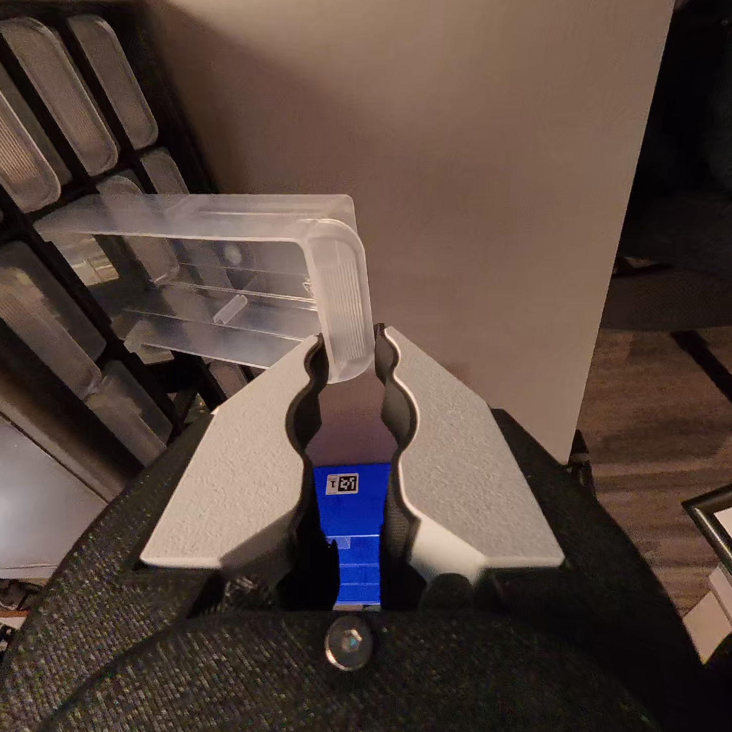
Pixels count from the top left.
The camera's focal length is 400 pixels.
The black cabinet located at [23, 229] is at a depth of 14 centimetres.
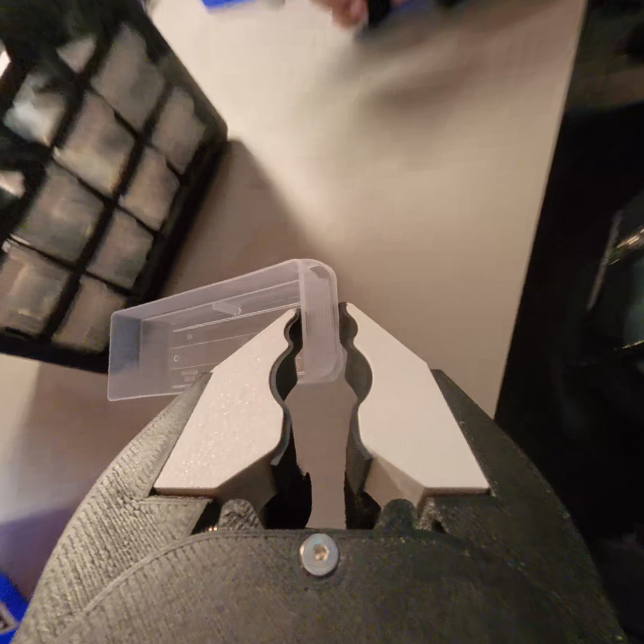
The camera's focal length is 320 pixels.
The desk located at [411, 169] is at a depth of 24 centimetres.
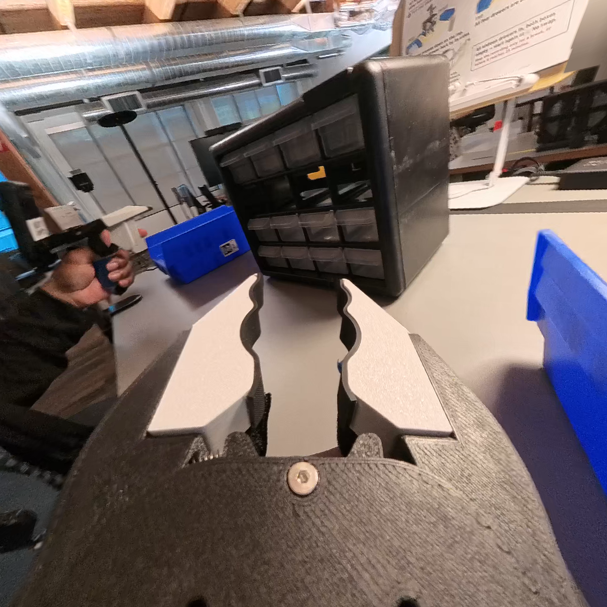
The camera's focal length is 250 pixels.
The grey table located at [476, 279] is at a depth of 28 centimetres.
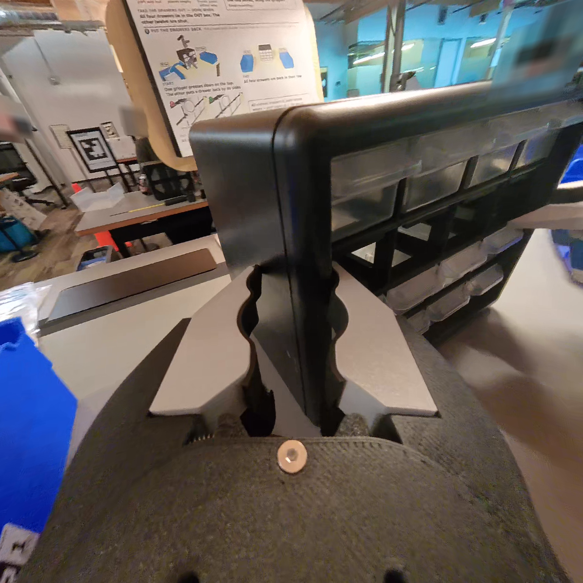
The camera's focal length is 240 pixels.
The surface at [490, 5] is at a depth of 489 centimetres.
